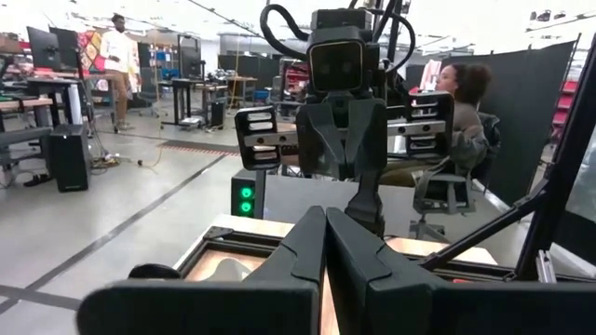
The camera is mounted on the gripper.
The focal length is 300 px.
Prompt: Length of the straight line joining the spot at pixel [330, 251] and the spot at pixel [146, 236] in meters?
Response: Approximately 2.60 metres

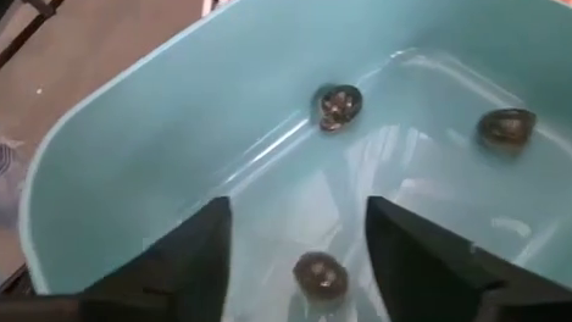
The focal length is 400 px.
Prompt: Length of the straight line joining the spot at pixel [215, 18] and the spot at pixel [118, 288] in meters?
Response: Approximately 0.11 metres

